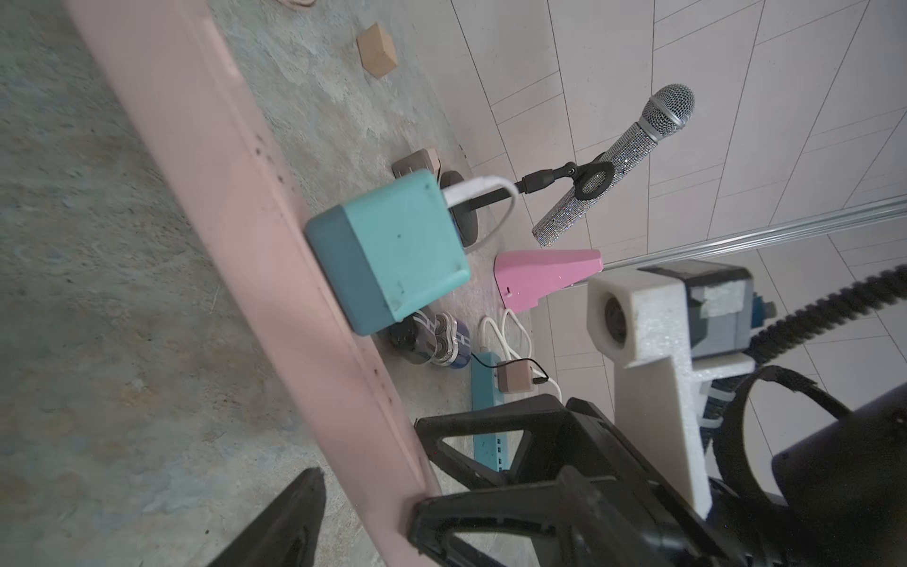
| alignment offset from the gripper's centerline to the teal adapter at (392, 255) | 1.5 cm left, 5.5 cm up |
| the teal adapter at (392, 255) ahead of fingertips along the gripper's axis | 2.9 cm |
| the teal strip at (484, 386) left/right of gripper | right |
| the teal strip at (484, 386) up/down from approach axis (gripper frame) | 20.1 cm down |
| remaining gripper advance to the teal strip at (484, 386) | 26.5 cm |
